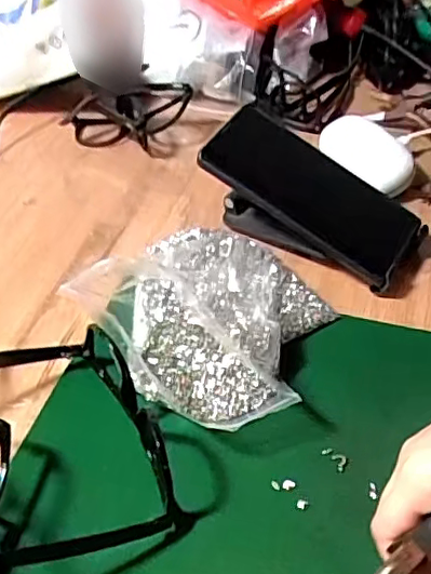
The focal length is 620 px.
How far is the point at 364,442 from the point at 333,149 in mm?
312

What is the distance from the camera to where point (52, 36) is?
603 millimetres

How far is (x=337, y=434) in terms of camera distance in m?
0.38

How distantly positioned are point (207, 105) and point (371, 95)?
0.540 ft

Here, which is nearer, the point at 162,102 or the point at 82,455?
the point at 82,455

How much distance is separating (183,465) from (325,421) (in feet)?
0.31

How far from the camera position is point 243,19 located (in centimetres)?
66.9

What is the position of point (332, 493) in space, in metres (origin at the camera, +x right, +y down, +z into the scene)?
(0.069, 0.122, 0.353)

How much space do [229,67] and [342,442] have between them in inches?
16.44

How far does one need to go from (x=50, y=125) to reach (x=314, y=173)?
0.949ft

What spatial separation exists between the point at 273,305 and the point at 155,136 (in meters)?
0.27

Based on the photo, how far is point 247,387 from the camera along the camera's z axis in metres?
0.39

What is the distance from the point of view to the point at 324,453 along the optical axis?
370mm

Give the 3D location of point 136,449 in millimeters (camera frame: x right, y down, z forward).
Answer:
(-48, 100, 384)

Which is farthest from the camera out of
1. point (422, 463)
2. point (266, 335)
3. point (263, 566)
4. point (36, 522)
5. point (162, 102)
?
point (162, 102)

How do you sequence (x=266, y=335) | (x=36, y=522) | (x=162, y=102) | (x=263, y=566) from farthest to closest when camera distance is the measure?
(x=162, y=102) > (x=266, y=335) > (x=36, y=522) > (x=263, y=566)

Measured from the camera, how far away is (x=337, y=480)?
0.36 metres

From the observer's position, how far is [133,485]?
370 millimetres

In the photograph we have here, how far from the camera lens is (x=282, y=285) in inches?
17.47

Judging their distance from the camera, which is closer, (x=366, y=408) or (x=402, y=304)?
(x=366, y=408)

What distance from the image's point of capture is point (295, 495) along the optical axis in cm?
35.3

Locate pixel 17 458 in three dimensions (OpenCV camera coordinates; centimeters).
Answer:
(-12.2, 10.7, 39.3)
